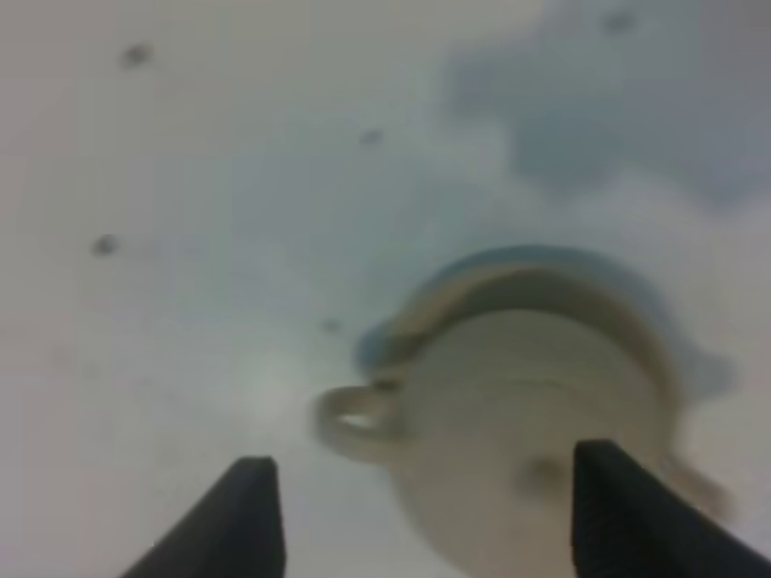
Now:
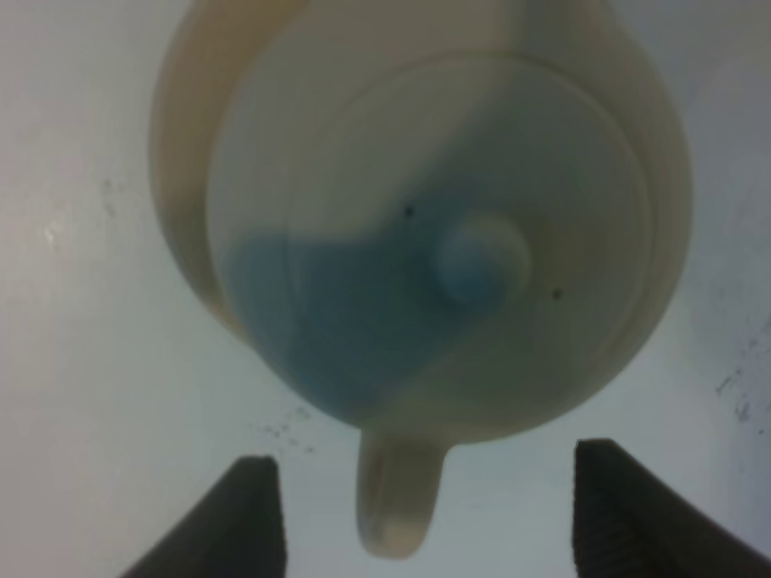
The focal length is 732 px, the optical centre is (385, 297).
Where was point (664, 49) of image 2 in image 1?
[677, 383]
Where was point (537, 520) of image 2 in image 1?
out of view
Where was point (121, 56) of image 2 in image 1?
[354, 418]
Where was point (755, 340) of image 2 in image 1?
out of view
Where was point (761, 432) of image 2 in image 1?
out of view
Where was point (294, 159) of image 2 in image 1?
[450, 477]
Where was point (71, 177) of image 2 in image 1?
[331, 483]
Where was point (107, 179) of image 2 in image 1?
[350, 483]
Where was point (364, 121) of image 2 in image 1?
[486, 456]
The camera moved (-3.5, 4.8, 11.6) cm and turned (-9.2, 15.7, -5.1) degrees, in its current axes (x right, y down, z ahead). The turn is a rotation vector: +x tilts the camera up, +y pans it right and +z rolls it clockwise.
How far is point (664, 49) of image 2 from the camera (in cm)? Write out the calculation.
Match in image 1: (677, 383)
Lens distortion: small
Corrected for the turn = (677, 383) rotated by (9.2, -15.7, 5.1) degrees = (458, 278)
Parallax in y = 278 − 49 = 229 px
Pixels from centre = 278 − 297 = -19 px
Depth = (focal length × move down − pixels from centre × move ahead) / parallax = (732 × 4.8 − (-19) × 11.6) / 229 = (3513.6 − (-220.4)) / 229 = 3734 / 229 = 16.3 cm
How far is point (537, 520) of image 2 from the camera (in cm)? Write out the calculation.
Match in image 1: out of view, so can't triangulate
Estimated depth ≈ 21.2 cm
